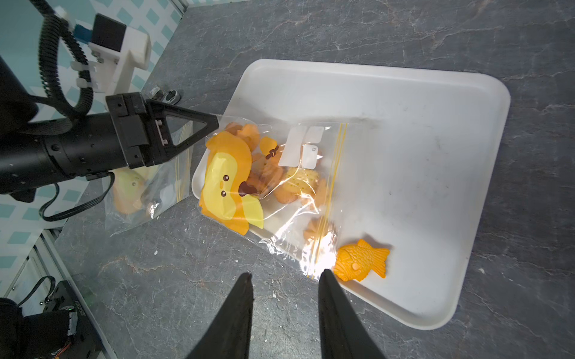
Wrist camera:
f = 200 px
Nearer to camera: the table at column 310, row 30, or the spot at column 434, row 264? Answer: The closer one is the spot at column 434, row 264.
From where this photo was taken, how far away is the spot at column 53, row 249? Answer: 0.493 m.
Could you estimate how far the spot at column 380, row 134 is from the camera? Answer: Looks like 0.270 m.
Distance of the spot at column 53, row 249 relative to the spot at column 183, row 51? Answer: I'd say 0.567 m.
